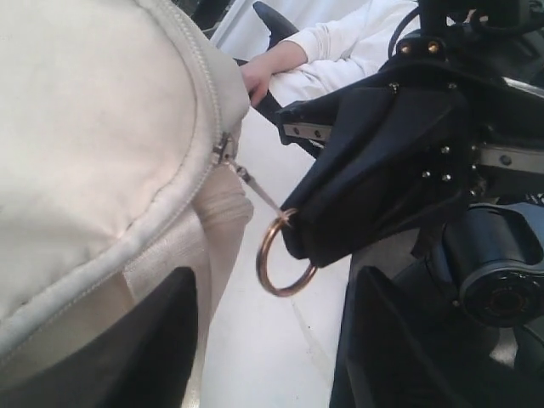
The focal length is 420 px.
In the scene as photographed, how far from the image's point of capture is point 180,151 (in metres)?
0.162

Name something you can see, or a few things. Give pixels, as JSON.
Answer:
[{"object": "slider", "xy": [226, 154]}]

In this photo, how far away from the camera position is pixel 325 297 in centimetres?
39.8

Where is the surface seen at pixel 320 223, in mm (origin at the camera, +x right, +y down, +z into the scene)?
(17, 13, 145)

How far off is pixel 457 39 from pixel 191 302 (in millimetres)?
159

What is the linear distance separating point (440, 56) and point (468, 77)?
1.9 centimetres

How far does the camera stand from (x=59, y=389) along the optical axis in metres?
0.063

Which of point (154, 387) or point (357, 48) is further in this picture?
point (357, 48)

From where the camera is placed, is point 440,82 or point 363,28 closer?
point 440,82

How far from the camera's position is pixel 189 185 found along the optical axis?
0.160 m

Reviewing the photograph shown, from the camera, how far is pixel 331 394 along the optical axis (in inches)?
12.68

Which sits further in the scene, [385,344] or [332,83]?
[332,83]

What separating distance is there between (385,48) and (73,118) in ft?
3.092

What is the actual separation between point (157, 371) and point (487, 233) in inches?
12.28

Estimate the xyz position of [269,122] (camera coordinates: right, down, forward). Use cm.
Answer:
(-0.2, -9.1, 60.6)

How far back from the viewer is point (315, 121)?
0.217 meters

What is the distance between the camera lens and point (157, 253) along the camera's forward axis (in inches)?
6.04

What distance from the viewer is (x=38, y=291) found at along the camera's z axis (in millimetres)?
123
